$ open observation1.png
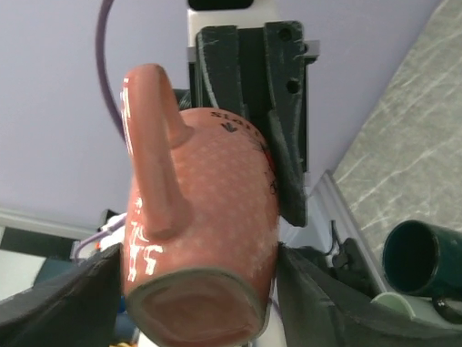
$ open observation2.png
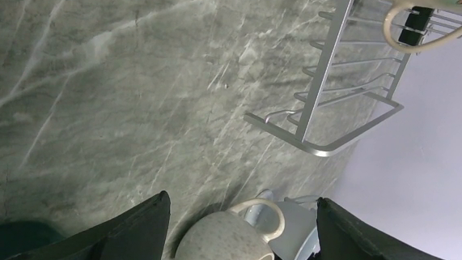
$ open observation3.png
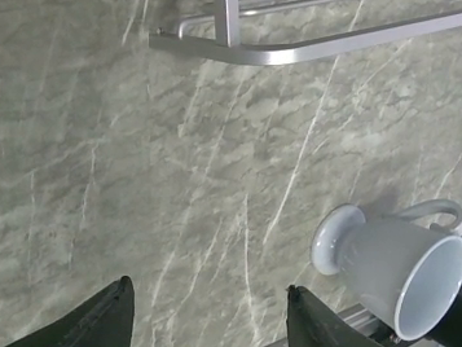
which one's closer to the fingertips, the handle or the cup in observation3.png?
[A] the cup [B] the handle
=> A
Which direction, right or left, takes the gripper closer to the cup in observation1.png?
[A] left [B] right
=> B
